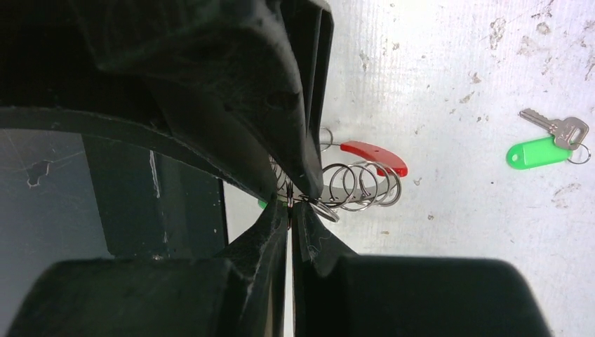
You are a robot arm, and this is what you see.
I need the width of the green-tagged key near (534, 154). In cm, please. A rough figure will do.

2 cm

